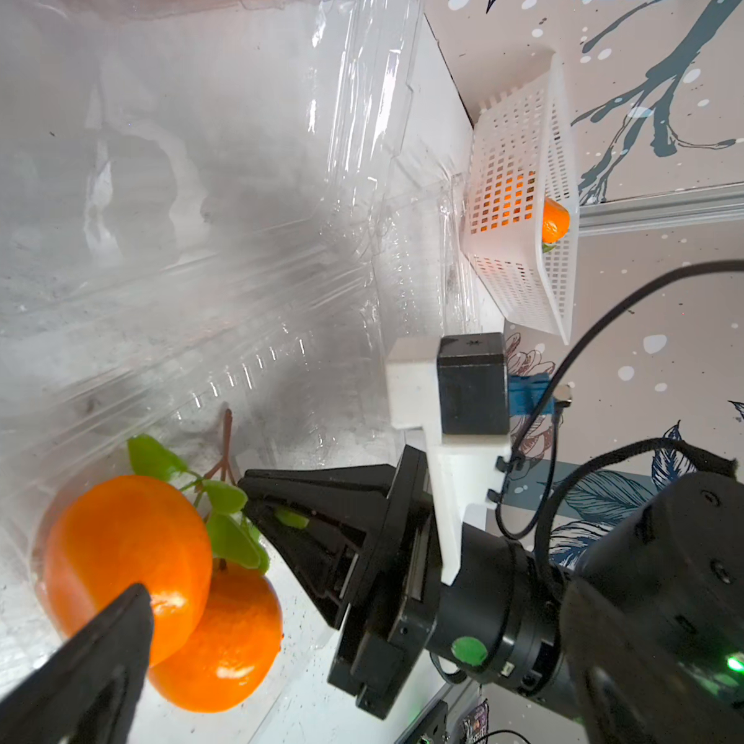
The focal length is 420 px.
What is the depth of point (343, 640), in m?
0.181
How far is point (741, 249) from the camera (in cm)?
65.7
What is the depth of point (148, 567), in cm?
13.5
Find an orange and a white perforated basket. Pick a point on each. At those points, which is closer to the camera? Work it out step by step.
Orange: pixel (128, 535), depth ≈ 13.7 cm
White perforated basket: pixel (524, 168), depth ≈ 49.3 cm
Comparison: 13.7 < 49.3
Closer to the camera: orange
